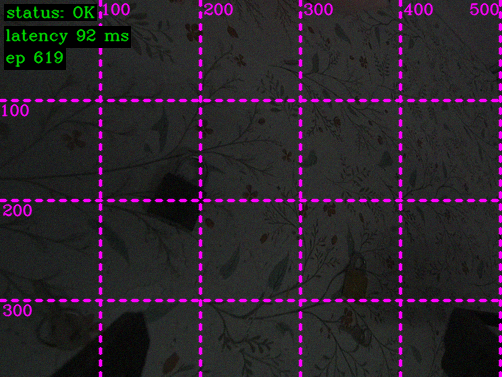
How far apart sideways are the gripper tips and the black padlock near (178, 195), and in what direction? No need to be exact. Left 79 mm.
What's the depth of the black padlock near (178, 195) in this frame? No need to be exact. 221 mm.
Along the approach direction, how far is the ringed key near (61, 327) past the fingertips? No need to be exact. 54 mm.
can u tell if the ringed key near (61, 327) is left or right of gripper Left.
